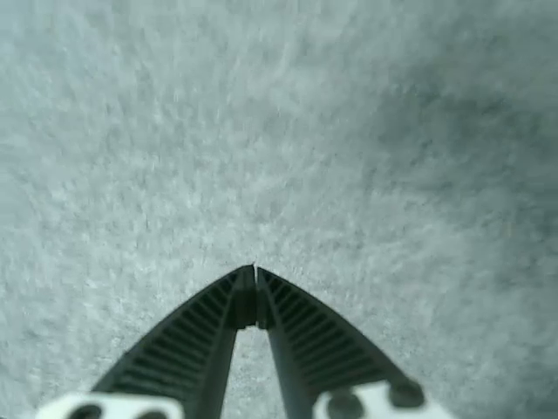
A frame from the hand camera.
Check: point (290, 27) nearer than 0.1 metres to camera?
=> no
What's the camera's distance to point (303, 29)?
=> It's 23.9 centimetres away.
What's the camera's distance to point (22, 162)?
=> About 28.1 centimetres from the camera.
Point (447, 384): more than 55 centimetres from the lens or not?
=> no
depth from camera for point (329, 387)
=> Somewhere near 8.0 centimetres.
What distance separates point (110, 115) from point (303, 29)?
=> 13.8 centimetres or so.
